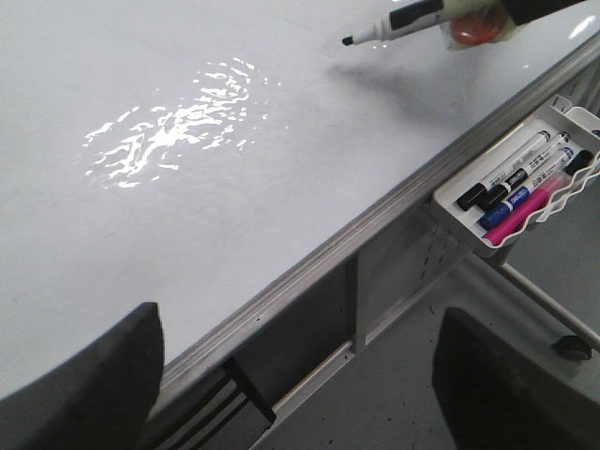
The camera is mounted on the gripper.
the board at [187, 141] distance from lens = 25cm.
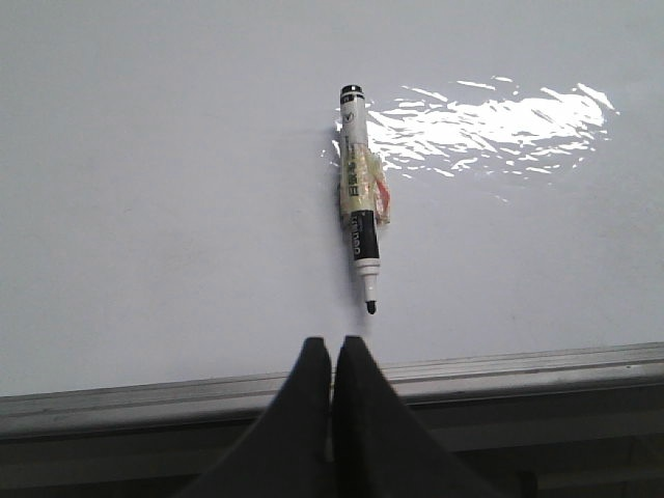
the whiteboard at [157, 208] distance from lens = 31cm.
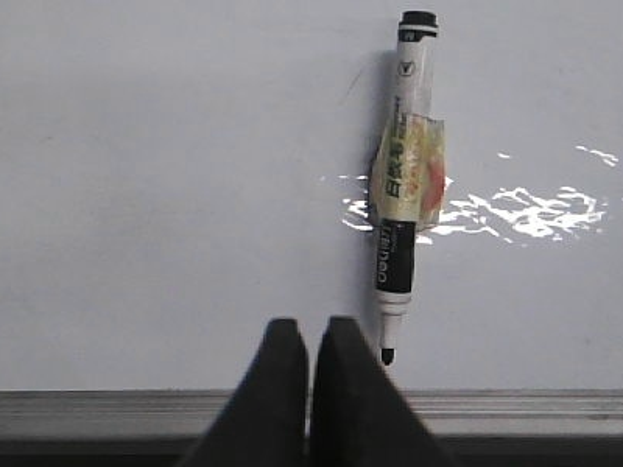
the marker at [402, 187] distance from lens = 29cm.
